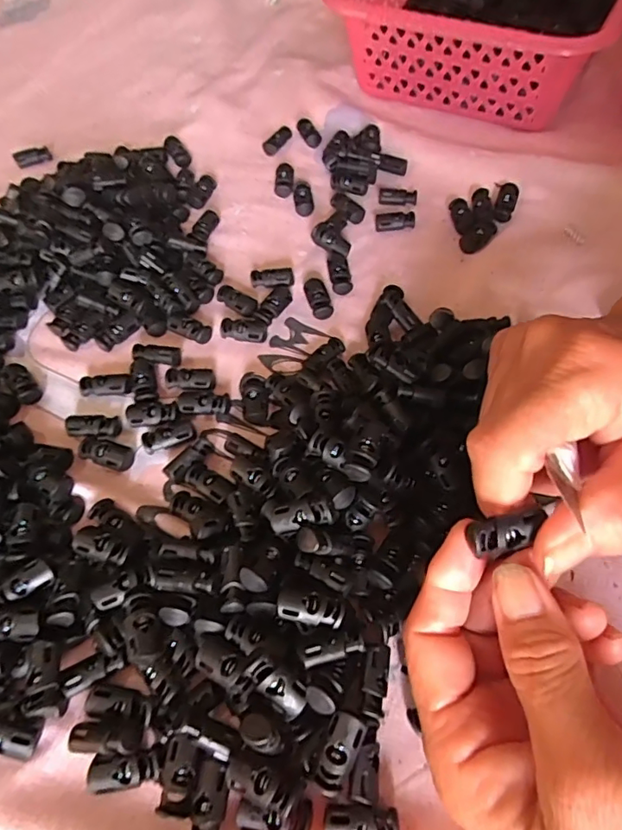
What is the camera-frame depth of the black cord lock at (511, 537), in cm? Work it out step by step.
Edge pixels: (465, 537), (548, 514)
Physical size across the view ≈ 2.9 cm
Size in pixels = √((548 - 465)² + (537 - 514)²) = 86 px
Focal length ≈ 530 px
Depth = focal length · physical size / size in pixels = 530 · 2.9 / 86 = 17.9 cm
